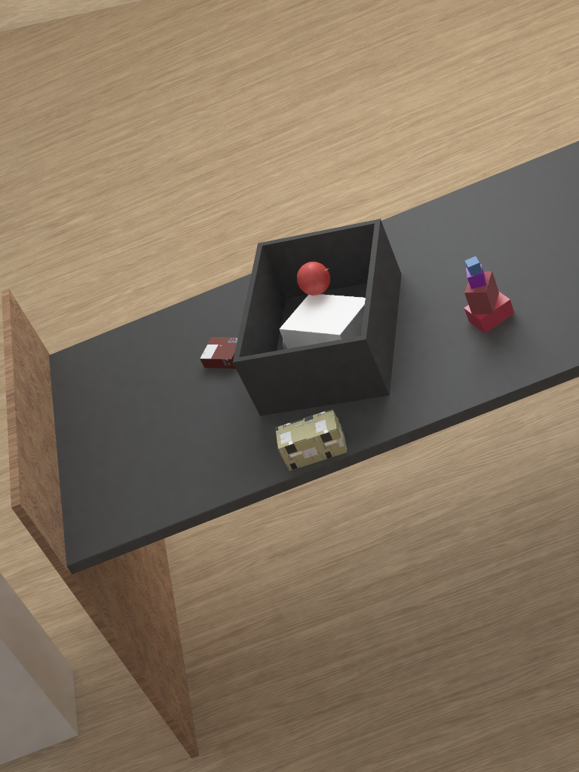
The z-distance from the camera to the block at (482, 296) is 3.1 meters.
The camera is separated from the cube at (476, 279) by 3.1 meters.
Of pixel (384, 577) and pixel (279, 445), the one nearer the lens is pixel (279, 445).
